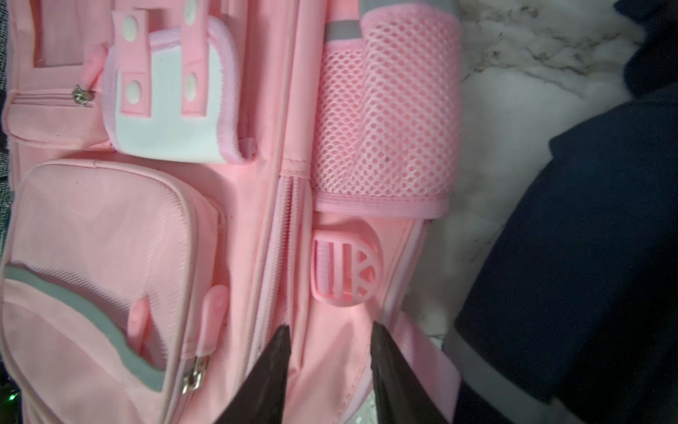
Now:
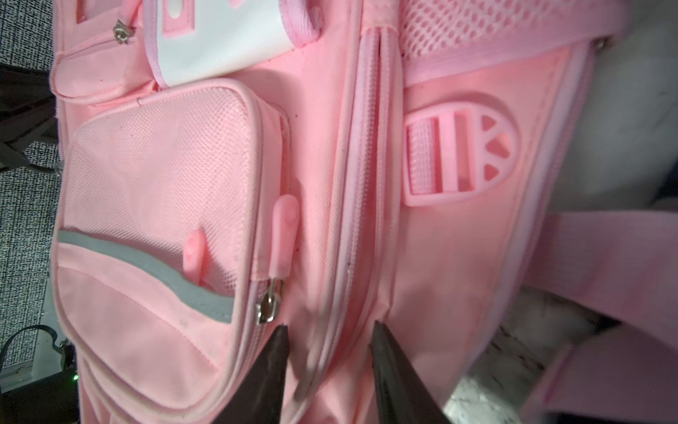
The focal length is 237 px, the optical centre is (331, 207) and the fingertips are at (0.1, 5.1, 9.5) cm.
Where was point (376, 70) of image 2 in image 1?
[288, 207]
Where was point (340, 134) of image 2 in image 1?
[260, 248]
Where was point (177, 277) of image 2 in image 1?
[121, 341]
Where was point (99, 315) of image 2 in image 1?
[45, 358]
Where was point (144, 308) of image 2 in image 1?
[90, 358]
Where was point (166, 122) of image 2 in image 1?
[118, 191]
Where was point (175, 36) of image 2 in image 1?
[132, 117]
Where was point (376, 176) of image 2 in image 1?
[287, 282]
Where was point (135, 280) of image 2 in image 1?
[83, 329]
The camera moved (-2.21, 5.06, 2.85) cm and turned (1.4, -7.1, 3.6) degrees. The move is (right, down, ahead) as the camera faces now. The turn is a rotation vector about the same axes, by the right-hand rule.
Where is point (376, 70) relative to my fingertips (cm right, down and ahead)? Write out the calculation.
Same point in image 1: (288, 207)
Lens distortion: small
Corrected for the turn = (288, 207) rotated by (-1.4, 7.1, -3.6) degrees = (318, 215)
Disparity in y = 215 - 70 = 145 px
Pixels from centre = 215 - 207 = 8 px
Depth = (focal length * move down - pixels from centre * move ahead) / disparity = (237 * 5.06 - 8 * 2.85) / 145 = (1199.22 - 22.8) / 145 = 1176.42 / 145 = 8.1 cm
Right of the camera ≈ 1.5 cm
Down from the camera ≈ -4.4 cm
Offset = (right, down, depth) - fingertips = (1.5, -4.4, 8.1) - (0.1, 5.1, 9.5) = (1.4, -9.5, -1.4) cm
If I closed now, would that point be between the fingertips? no
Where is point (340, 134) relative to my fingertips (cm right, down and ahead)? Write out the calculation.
Same point in image 1: (260, 248)
Lens distortion: small
Corrected for the turn = (260, 248) rotated by (-1.4, 7.1, -3.6) degrees = (294, 256)
Disparity in y = 256 - 134 = 122 px
Pixels from centre = 256 - 207 = 49 px
Depth = (focal length * move down - pixels from centre * move ahead) / disparity = (237 * 5.06 - 49 * 2.85) / 122 = (1199.22 - 139.65) / 122 = 1059.57 / 122 = 8.7 cm
Right of the camera ≈ 0.3 cm
Down from the camera ≈ -2.5 cm
Offset = (right, down, depth) - fingertips = (0.3, -2.5, 8.7) - (0.1, 5.1, 9.5) = (0.2, -7.6, -0.8) cm
If I closed now, would that point be between the fingertips? no
